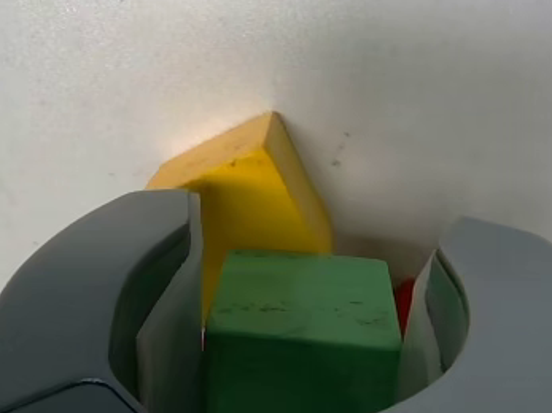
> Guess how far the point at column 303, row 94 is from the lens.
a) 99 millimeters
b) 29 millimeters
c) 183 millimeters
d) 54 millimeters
c
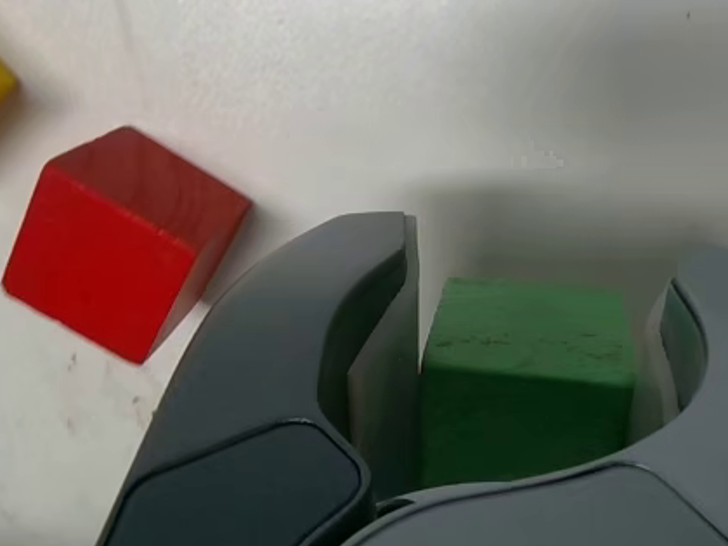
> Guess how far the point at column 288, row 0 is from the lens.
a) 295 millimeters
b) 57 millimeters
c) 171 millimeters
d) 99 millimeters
c
